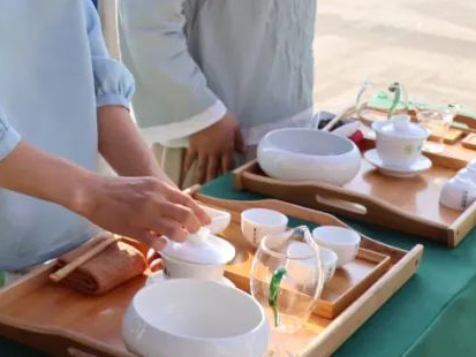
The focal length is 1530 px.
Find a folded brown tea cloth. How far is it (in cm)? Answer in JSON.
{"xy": [106, 268], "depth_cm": 197.3}
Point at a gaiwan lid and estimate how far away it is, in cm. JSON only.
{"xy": [201, 250], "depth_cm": 195.0}
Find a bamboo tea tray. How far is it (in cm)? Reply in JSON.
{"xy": [410, 191], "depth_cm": 236.2}
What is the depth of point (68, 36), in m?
2.140
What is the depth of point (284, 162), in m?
2.340
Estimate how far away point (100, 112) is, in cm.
224.2
